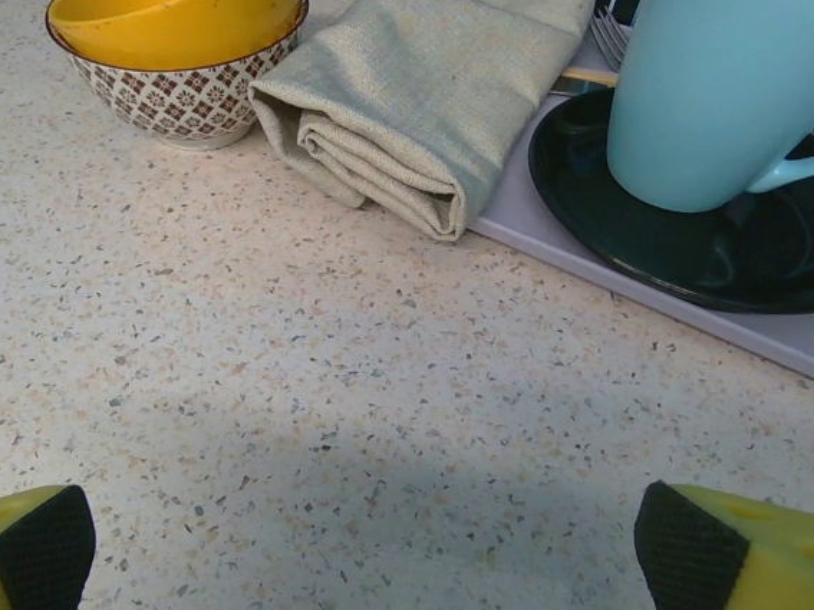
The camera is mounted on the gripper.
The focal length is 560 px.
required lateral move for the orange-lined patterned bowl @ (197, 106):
left
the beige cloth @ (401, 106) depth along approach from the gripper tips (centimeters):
19.3
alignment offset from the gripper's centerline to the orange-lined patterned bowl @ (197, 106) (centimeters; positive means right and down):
[-7.0, -4.3]
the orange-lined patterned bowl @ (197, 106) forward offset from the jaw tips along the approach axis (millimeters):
183
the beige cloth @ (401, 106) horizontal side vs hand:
right
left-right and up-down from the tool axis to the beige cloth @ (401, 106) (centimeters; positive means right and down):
[1.7, -4.1]
